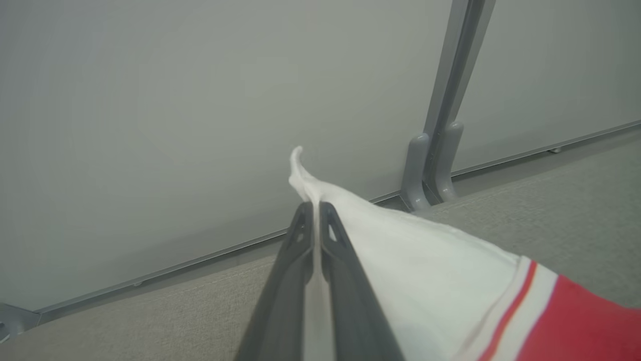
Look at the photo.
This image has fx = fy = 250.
[request] Camera distance of the spot at pixel (202, 336)?
[reply] The distance between the lens and the spot at pixel (202, 336) is 18.8 cm.
[request] the spot at pixel (521, 228) further than 10 cm from cam
Return a boolean.
[reply] true
[request] the depth at the spot at pixel (51, 345)?
[reply] The depth of the spot at pixel (51, 345) is 20.9 cm.
[request] I'm checking: the spot at pixel (208, 343) further than 8 cm from the camera? Return a boolean.
[reply] true
[request] How far away from the viewer does the spot at pixel (584, 221) sit?
[reply] Along the camera's viewing axis, the spot at pixel (584, 221) is 19.0 cm out.
